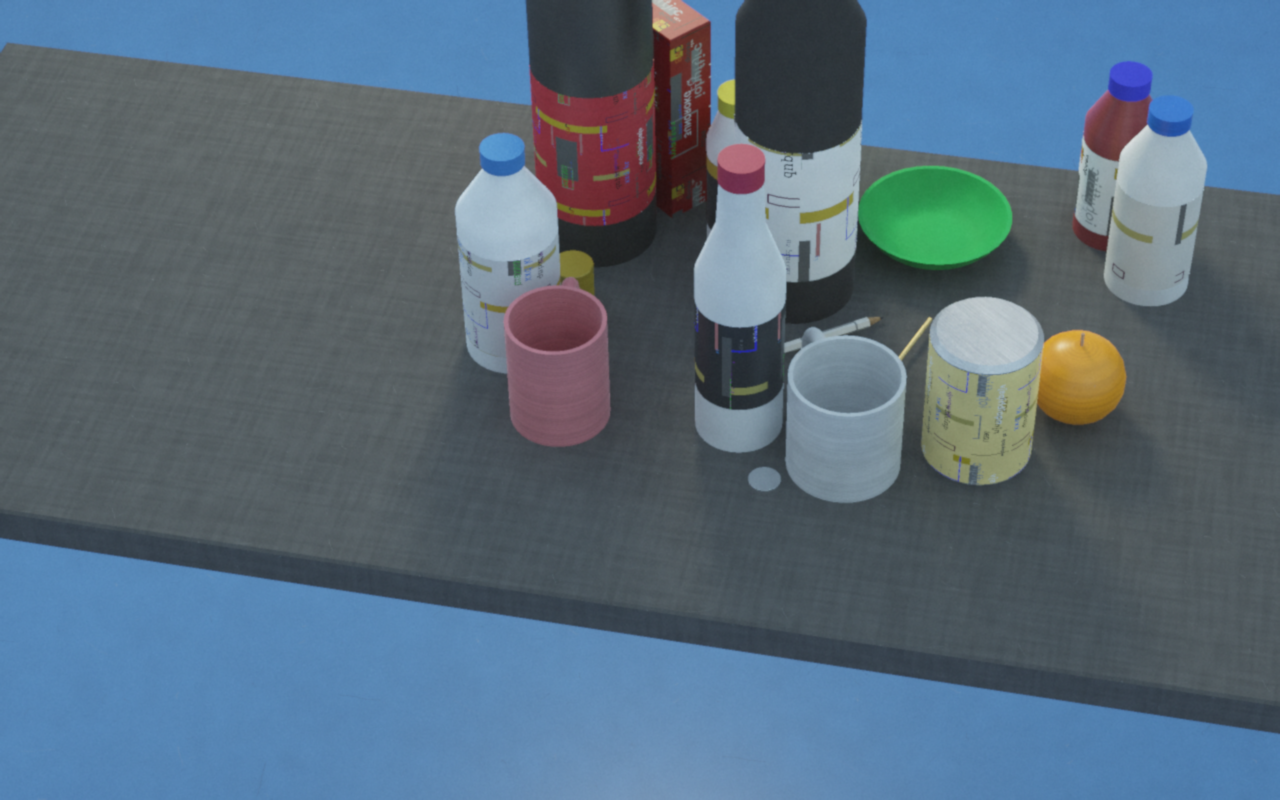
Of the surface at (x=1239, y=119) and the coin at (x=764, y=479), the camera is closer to the coin at (x=764, y=479).
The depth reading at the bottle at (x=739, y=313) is 1.72 m.
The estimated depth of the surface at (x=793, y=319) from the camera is 1.90 m.
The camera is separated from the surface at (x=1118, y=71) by 1.88 m.
